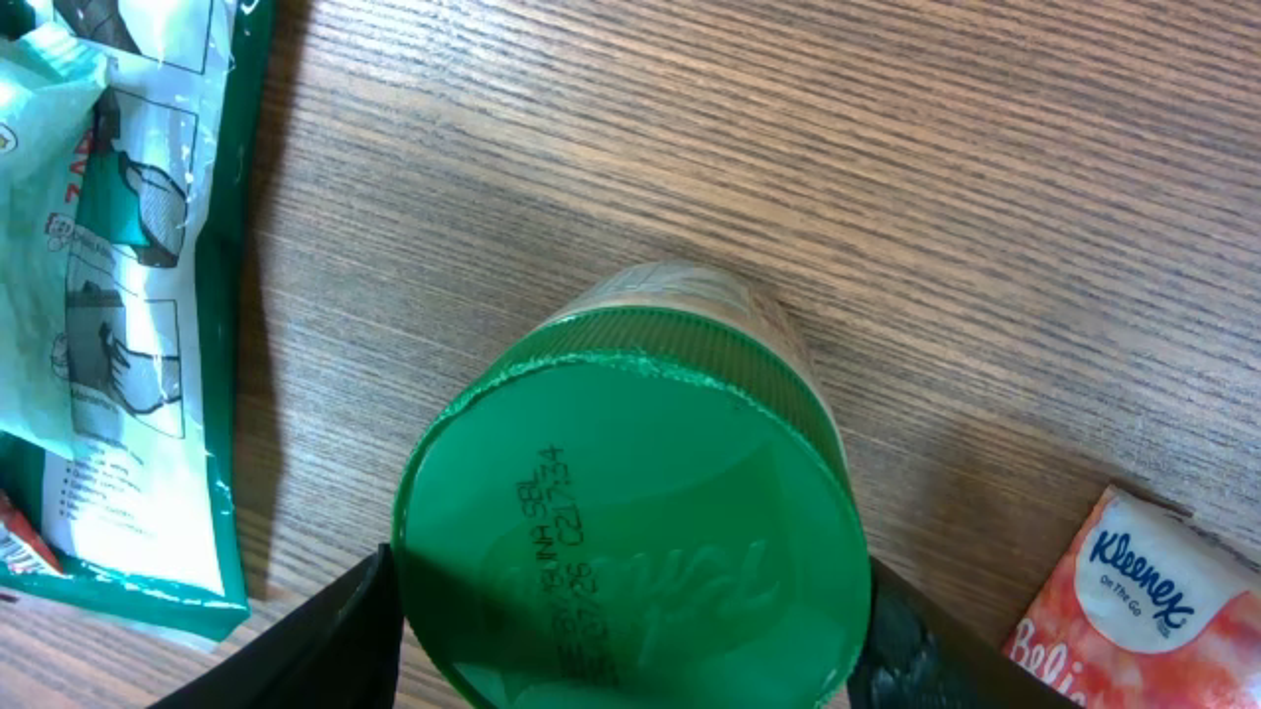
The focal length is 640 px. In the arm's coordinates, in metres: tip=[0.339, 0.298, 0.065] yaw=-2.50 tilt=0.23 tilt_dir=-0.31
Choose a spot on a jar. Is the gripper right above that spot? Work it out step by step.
Jar: pixel (631, 532)
Where the gripper would land: (622, 587)
Gap right in the picture ≈ 0.002 m
Gap up in the picture ≈ 0.015 m
Picture right, in the arm's axes = (cos(yaw), sin(yaw)) = (cos(-2.50), sin(-2.50)) = (-0.801, -0.598)
Picture up, in the arm's axes = (-sin(yaw), cos(yaw)) = (0.598, -0.801)
Move = gap right * picture right + gap up * picture up = 0.002 * (-0.801, -0.598) + 0.015 * (0.598, -0.801) = (0.007, -0.013) m
Target = tip + move = (0.339, 0.298) + (0.007, -0.013) = (0.346, 0.285) m
Length of the move = sqrt(0.007^2 + (-0.013)^2) = 0.015 m
Lined up (within 0.02 m)? 0.015 < 0.02, so yes
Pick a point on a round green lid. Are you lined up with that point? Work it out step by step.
Round green lid: pixel (590, 473)
Where the gripper would land: (622, 587)
Gap right in the picture ≈ -0.003 m
Gap up in the picture ≈ 0.023 m
Picture right, in the arm's axes = (cos(yaw), sin(yaw)) = (cos(-2.50), sin(-2.50)) = (-0.801, -0.598)
Picture up, in the arm's axes = (-sin(yaw), cos(yaw)) = (0.598, -0.801)
Move = gap right * picture right + gap up * picture up = -0.003 * (-0.801, -0.598) + 0.023 * (0.598, -0.801) = (0.016, -0.017) m
Target = tip + move = (0.339, 0.298) + (0.016, -0.017) = (0.355, 0.281) m
Length of the move = sqrt(0.016^2 + (-0.017)^2) = 0.023 m
Lined up (within 0.02 m)? 0.023 >= 0.02, so no
